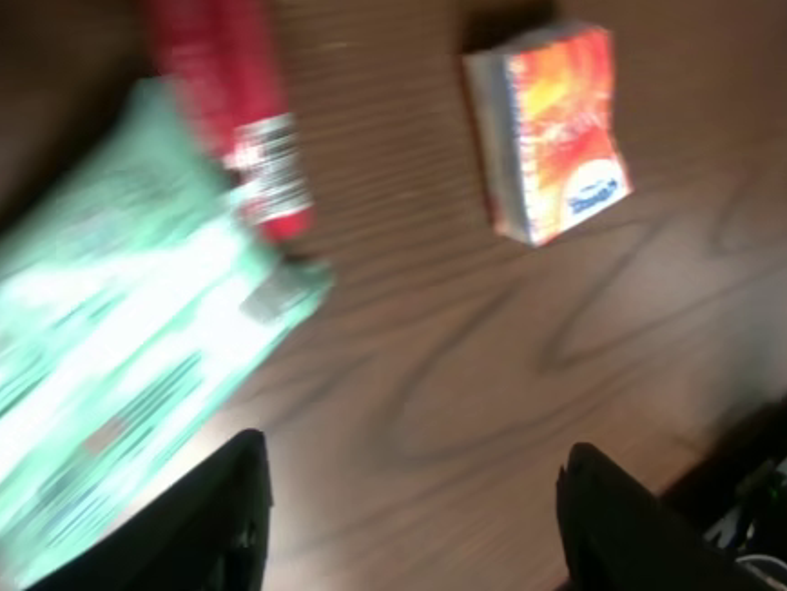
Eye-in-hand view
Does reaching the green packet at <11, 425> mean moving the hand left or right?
Left

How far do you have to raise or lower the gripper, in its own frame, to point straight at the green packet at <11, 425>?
0.025 m down

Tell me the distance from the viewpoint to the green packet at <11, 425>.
0.142 m

